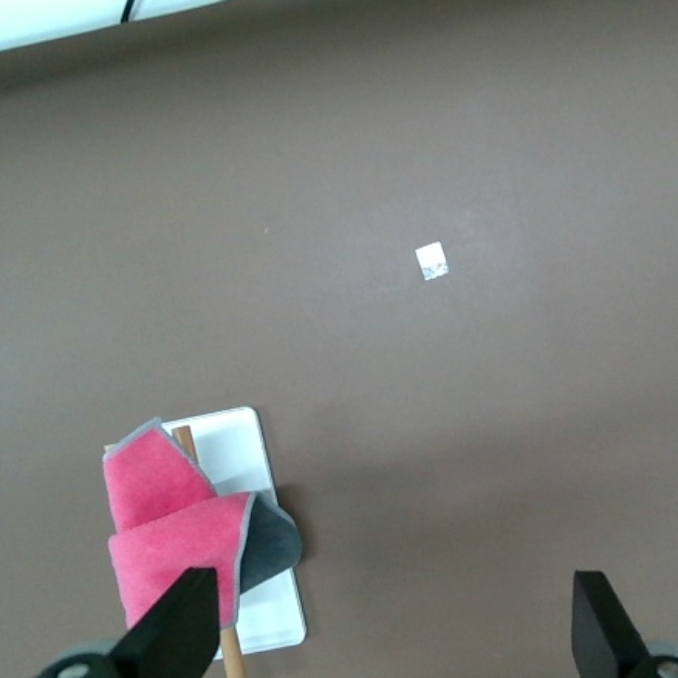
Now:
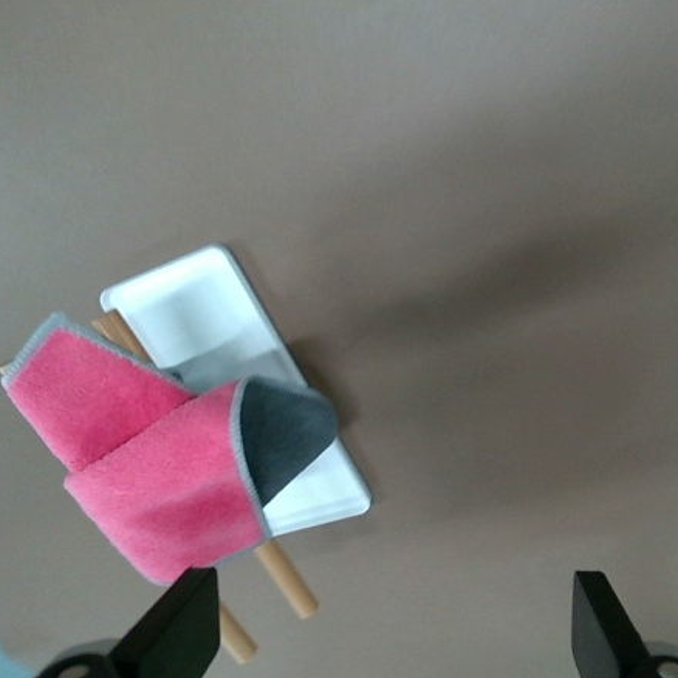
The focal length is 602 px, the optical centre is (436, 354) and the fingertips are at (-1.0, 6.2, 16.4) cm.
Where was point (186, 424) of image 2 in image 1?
[214, 509]
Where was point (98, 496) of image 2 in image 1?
[135, 550]
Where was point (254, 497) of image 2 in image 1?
[237, 582]
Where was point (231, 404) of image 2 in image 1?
[246, 503]
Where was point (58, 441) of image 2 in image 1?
[122, 504]
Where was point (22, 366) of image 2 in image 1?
[123, 446]
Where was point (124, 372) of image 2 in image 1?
[182, 466]
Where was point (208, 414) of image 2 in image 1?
[230, 505]
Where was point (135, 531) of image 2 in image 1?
[149, 585]
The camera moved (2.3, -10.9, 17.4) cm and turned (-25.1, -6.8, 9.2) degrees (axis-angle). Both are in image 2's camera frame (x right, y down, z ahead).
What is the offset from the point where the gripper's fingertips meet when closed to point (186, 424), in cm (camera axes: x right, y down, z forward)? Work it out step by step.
In image 1: (214, 509)
Lens distortion: small
Corrected for the turn = (214, 509) rotated by (25.1, 6.8, -9.2) degrees = (302, 267)
Disparity in y = 267 - 424 = -157 px
Pixels from centre = 267 - 354 = -87 px
Depth = (focal length * move down - pixels from centre * move ahead) / disparity = (602 * (-10.9) - (-87) * 17.4) / (-157) = (-6561.8 - (-1513.8)) / (-157) = -5048 / (-157) = 32.2 cm
Right of the camera = (x - centre x) * depth / focal length = (186 - 436) * 32.2 / 602 = -13.4 cm
Down from the camera = (y - centre y) * depth / focal length = (424 - 354) * 32.2 / 602 = 3.7 cm
From the fingertips = (right, down, depth) - fingertips = (-13.4, 3.7, 32.2) - (-1.0, 6.2, 16.4) = (-12.4, -2.5, 15.8) cm
Between the fingers? no
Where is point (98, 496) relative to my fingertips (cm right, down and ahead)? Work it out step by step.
In image 1: (135, 550)
Lens distortion: small
Corrected for the turn = (135, 550) rotated by (25.1, 6.8, -9.2) degrees = (245, 313)
Disparity in y = 313 - 496 = -183 px
Pixels from centre = 313 - 354 = -41 px
Depth = (focal length * move down - pixels from centre * move ahead) / disparity = (602 * (-10.9) - (-41) * 17.4) / (-183) = (-6561.8 - (-713.4)) / (-183) = -5848.4 / (-183) = 32.0 cm
Right of the camera ≈ -18.2 cm
Down from the camera ≈ 7.6 cm
From the fingertips = (right, down, depth) - fingertips = (-18.2, 7.6, 32.0) - (-1.0, 6.2, 16.4) = (-17.2, 1.4, 15.6) cm
Between the fingers? no
